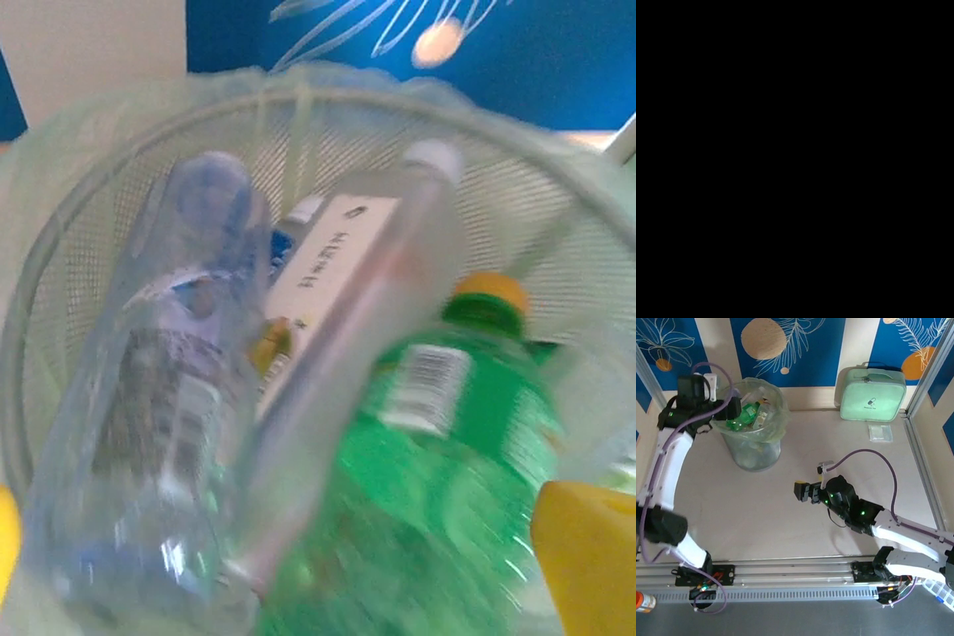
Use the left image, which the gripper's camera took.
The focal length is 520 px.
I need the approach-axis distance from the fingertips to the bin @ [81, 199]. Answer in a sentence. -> For the fingertips to be even with the bin @ [81, 199], the arm must advance 12.3 cm.
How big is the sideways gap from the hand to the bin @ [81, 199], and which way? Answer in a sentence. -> The left/right displacement of the bin @ [81, 199] relative to the tool tip is 7.1 cm to the left.
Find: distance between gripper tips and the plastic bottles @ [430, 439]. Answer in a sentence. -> The distance separating the plastic bottles @ [430, 439] from the fingertips is 6.3 cm.
